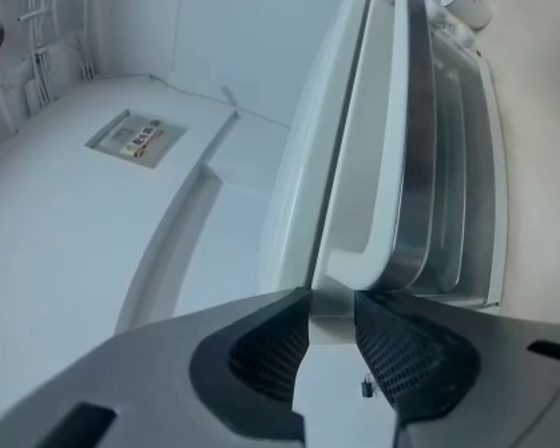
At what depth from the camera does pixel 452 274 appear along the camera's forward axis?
6.33 inches

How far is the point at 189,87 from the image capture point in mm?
1431

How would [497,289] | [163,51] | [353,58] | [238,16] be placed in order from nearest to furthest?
[353,58]
[497,289]
[238,16]
[163,51]

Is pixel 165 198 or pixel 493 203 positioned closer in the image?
pixel 493 203

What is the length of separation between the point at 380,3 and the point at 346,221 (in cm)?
19.3

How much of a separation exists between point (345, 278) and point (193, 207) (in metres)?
1.188

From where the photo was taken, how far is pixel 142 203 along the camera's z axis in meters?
0.942

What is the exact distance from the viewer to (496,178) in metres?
0.151

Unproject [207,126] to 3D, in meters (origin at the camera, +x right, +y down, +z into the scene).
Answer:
(-0.538, -0.667, 1.334)

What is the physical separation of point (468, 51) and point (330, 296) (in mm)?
370

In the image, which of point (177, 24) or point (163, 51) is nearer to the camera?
point (177, 24)

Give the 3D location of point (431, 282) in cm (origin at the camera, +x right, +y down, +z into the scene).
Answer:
(14.9, 6.7, 17.0)

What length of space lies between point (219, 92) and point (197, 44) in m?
0.411

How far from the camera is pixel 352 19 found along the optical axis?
104mm

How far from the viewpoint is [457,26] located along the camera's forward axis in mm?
128

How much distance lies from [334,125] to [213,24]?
5.402 feet

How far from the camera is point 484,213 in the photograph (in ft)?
0.510

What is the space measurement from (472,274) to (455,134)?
0.168 meters

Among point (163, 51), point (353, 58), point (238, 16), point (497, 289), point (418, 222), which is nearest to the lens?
point (418, 222)

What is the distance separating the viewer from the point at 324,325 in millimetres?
112

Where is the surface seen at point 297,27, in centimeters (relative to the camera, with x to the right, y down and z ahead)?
(4.2, -123.9, 92.7)

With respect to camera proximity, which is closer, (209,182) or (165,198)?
(165,198)

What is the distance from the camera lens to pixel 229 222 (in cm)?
116.9
